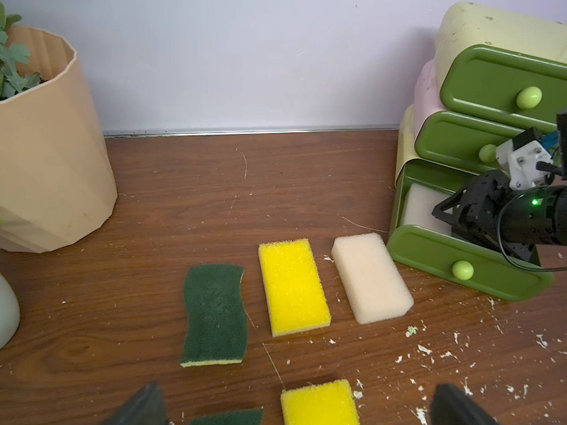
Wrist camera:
<question>I need to know if point (237, 77) is closer than 30 centimeters to the camera. Return a boolean.</question>
<answer>false</answer>
<question>How far back from the lens is point (422, 400)?</question>
<answer>Maybe 28.3 centimeters.</answer>
<question>If you stretched a string from point (60, 186) straight to point (233, 33), how long would it be?</question>
<answer>It's about 34.3 centimeters.</answer>
<question>How far are point (53, 63) and point (237, 77) from each other?</question>
<answer>Straight line: 27.1 centimeters.</answer>
<question>Point (514, 161) is how far from the camera?</question>
<answer>About 31.7 centimeters from the camera.</answer>
<question>Point (233, 33) is how far from the camera?</question>
<answer>Estimated at 48.4 centimeters.</answer>
<question>Depth reading at point (60, 186)?</question>
<answer>About 31.3 centimeters from the camera.</answer>
